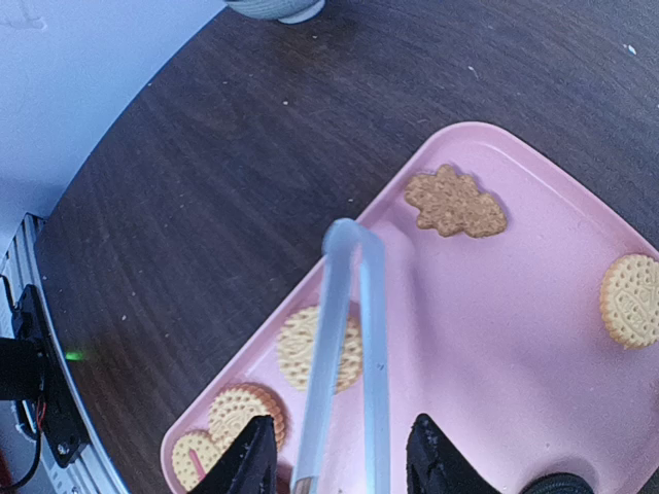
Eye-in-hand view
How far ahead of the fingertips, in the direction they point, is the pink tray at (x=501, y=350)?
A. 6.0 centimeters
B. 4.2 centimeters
A
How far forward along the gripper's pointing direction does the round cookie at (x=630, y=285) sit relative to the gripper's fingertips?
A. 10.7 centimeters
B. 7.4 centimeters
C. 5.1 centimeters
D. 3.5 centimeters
C
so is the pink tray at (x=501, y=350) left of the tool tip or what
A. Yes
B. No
B
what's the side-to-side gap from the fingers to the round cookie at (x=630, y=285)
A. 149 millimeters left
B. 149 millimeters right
B
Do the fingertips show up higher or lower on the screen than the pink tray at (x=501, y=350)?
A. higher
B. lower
B
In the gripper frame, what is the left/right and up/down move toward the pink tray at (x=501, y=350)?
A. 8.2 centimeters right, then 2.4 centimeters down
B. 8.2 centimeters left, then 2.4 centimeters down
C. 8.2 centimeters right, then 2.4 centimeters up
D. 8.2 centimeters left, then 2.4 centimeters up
A
